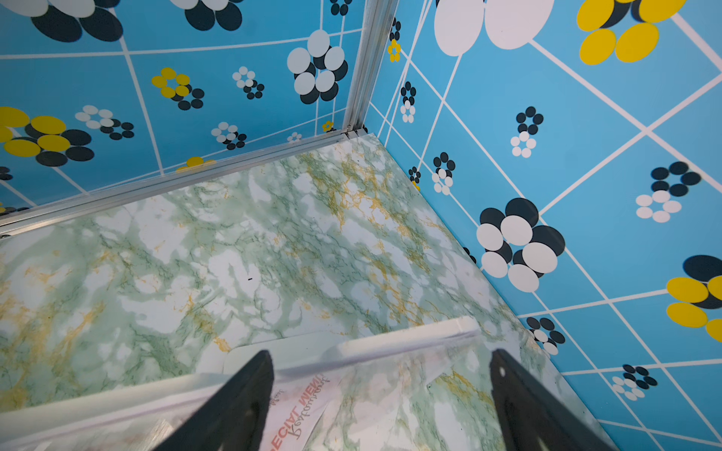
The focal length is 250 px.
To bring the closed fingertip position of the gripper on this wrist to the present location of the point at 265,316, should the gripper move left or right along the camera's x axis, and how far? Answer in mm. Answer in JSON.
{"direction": "left", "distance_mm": 164}

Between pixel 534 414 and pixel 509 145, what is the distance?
419 mm

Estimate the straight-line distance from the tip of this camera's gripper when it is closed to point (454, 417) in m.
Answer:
0.400

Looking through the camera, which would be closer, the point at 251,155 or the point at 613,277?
the point at 613,277

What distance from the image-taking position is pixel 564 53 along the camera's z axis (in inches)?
12.67

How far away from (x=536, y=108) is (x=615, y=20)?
10.8cm

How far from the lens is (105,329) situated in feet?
1.037

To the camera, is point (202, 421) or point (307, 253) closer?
point (202, 421)

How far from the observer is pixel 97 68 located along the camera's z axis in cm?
32.6

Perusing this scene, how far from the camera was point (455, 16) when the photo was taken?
0.409m

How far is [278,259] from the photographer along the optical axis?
0.423m

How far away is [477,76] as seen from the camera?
415 mm

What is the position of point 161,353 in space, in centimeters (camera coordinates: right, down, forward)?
(-27.2, 15.8, 32.1)

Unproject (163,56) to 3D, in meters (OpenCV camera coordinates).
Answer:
(-0.304, -0.219, 0.360)

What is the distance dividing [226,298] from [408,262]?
31.7cm

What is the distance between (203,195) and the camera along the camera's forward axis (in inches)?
17.05

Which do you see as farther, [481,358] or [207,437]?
[481,358]

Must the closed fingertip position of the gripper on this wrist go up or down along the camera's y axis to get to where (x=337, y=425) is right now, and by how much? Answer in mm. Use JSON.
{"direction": "down", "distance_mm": 210}

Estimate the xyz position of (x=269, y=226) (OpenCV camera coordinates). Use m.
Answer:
(-0.187, 0.009, 0.446)

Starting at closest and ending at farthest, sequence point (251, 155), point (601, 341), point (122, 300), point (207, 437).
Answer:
point (207, 437), point (122, 300), point (601, 341), point (251, 155)

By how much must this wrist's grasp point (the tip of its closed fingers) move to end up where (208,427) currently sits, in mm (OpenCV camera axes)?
(-41, -4, -34)

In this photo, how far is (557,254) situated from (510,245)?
75 mm

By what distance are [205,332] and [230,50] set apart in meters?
0.404

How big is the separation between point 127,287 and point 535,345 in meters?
0.686

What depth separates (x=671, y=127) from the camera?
27.3cm

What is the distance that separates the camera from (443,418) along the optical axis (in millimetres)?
389

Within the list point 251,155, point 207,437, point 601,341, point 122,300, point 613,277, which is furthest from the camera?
point 251,155
